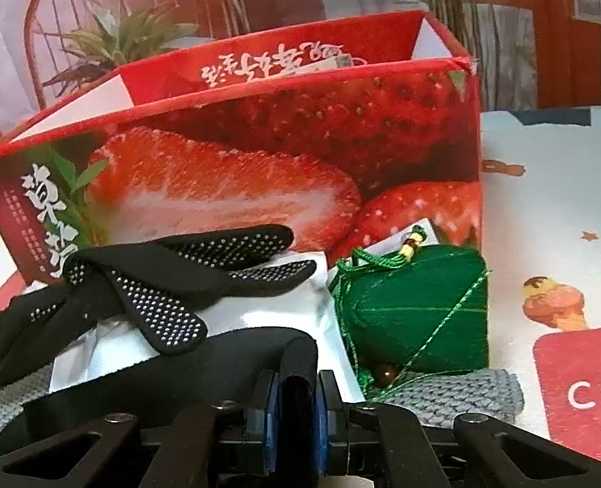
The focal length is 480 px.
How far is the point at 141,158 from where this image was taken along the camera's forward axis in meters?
0.257

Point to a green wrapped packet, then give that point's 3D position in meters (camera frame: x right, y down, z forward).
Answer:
[416, 316], at (0.050, 0.031, 0.203)

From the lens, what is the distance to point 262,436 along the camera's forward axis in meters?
0.090

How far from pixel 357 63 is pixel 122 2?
1.569 ft

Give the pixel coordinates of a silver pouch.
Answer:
[267,323]

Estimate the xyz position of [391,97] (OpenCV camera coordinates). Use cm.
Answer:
(4.2, -6.9, 21.8)

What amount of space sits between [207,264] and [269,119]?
7.7cm

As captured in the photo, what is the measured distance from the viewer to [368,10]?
2.094 feet

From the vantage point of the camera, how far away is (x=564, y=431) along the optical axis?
0.185m

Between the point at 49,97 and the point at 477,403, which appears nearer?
the point at 477,403

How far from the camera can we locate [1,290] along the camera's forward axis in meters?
0.389

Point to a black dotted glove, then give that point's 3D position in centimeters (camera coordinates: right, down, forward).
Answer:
[137, 297], at (-7.7, 2.5, 22.1)

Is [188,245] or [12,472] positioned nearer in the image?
[12,472]

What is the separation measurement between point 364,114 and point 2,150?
22.7 cm

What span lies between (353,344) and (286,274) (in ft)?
0.156

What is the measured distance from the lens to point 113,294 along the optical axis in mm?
231

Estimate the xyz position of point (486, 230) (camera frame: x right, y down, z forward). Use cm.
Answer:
(13.2, -1.1, 32.9)

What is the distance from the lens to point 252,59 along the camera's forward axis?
0.450 m

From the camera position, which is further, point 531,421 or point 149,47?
point 149,47

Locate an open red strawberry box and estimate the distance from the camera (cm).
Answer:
(254, 160), 24.8 cm

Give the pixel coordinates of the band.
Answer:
(215, 362)

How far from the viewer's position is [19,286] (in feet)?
1.268
